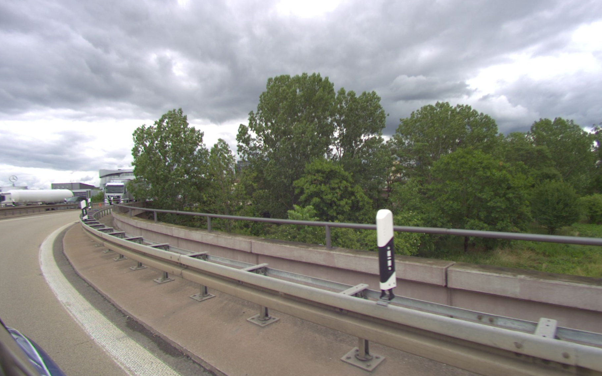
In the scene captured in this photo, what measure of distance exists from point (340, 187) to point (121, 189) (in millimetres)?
32285

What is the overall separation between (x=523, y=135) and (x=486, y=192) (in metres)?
46.9

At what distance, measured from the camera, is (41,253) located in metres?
8.46

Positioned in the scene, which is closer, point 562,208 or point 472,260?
point 472,260

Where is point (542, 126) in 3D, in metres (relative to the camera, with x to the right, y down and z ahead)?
(51.40, -12.72, 70.78)

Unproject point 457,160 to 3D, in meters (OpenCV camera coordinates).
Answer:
(17.34, -2.92, 36.84)

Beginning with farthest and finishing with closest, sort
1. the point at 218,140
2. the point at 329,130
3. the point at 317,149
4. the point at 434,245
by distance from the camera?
the point at 218,140 > the point at 329,130 > the point at 317,149 > the point at 434,245

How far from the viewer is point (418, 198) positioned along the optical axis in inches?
1646

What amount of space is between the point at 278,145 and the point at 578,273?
3682 centimetres

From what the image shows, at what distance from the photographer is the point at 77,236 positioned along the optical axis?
1150cm

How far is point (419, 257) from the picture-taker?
123 feet

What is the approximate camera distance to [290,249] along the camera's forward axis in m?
26.5

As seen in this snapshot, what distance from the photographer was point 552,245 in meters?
42.5

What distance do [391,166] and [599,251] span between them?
26636 mm

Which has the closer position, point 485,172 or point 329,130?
point 485,172

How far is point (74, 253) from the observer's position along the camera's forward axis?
812cm

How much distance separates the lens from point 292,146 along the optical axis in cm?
4026

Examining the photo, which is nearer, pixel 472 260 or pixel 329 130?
pixel 472 260

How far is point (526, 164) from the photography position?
214 ft

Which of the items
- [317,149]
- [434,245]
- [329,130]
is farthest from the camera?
[329,130]

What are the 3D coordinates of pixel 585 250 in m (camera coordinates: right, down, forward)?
(34.49, 7.35, 40.23)

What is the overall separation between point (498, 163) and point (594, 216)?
3715cm

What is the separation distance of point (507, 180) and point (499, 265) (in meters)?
9.78
